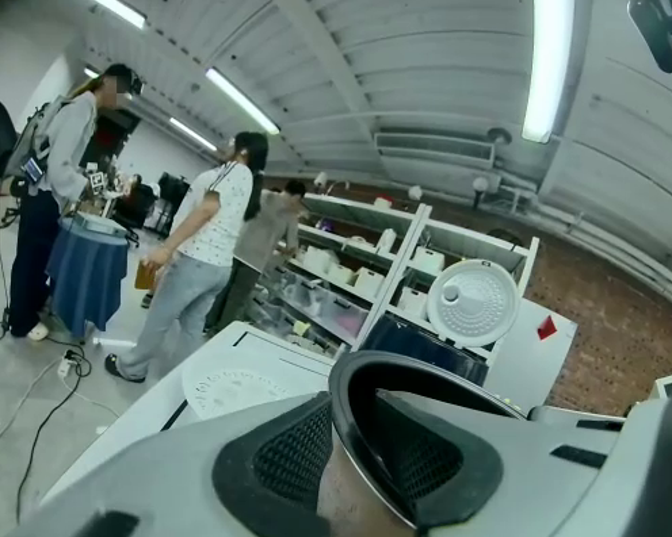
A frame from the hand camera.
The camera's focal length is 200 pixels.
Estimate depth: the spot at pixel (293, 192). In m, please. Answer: 1.84
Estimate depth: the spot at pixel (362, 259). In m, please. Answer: 2.52
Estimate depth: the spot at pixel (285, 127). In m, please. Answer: 2.98
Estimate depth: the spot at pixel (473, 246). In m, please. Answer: 1.61
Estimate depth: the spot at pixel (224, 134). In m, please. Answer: 3.88
